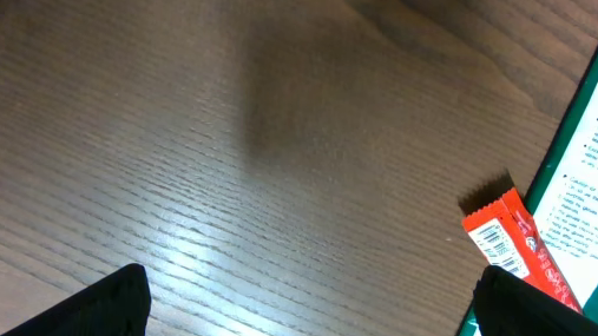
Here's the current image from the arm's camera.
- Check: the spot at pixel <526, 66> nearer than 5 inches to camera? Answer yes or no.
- no
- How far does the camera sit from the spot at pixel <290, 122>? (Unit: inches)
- I'd say 7.7 inches.
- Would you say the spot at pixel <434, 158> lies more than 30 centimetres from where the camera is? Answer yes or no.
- no
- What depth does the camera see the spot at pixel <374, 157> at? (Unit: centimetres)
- Looks like 19.9 centimetres.
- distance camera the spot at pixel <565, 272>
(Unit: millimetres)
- 199 millimetres from the camera.
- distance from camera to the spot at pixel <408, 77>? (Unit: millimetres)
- Its depth is about 194 millimetres.
